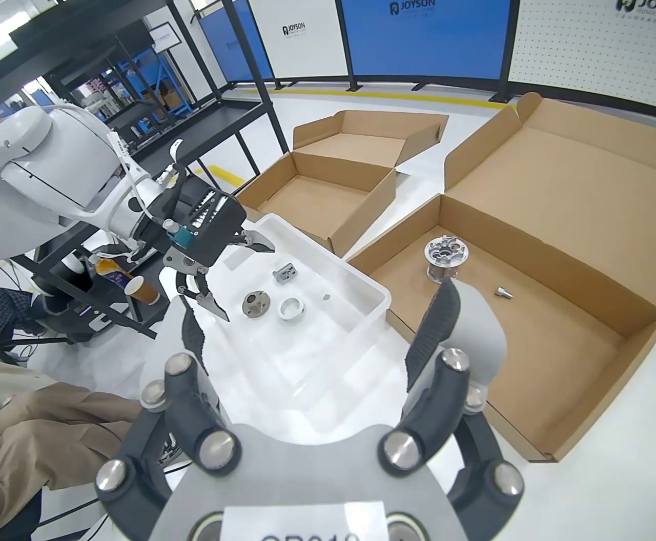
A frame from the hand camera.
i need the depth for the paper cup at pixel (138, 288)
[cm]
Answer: Estimated at 83.0 cm.
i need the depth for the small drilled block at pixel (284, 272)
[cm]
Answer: Estimated at 47.4 cm.
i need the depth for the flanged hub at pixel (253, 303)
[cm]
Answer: Estimated at 44.9 cm.
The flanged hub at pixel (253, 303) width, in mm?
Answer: 52 mm wide.
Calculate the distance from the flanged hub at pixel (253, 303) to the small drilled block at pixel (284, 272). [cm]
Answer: Best guess: 8.0 cm.
